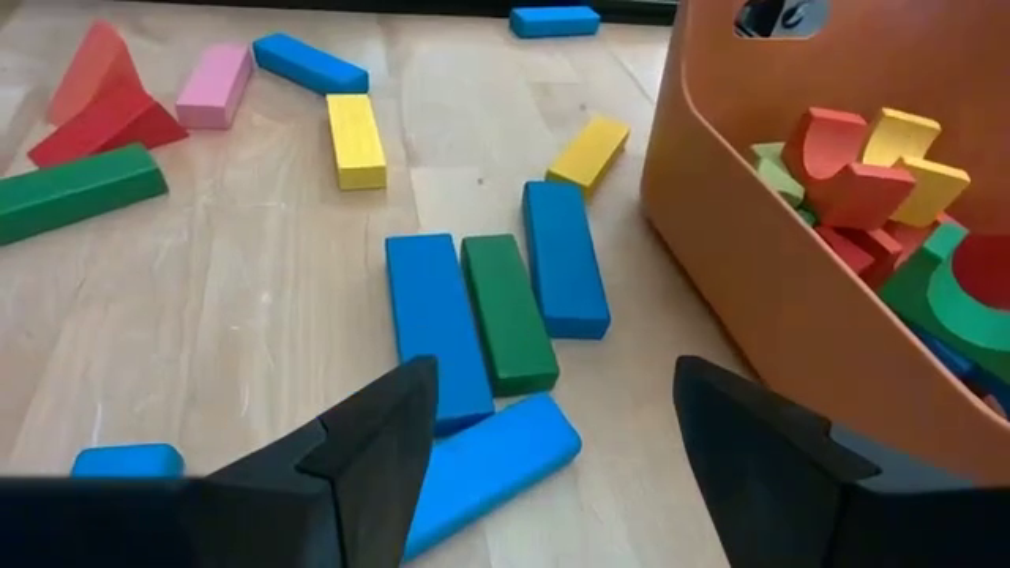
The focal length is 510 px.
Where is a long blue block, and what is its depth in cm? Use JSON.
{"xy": [502, 455], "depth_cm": 16.7}
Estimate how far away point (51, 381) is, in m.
0.176
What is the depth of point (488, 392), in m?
0.183
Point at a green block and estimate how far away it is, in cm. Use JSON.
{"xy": [510, 322], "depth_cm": 20.4}
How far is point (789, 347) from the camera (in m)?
0.189
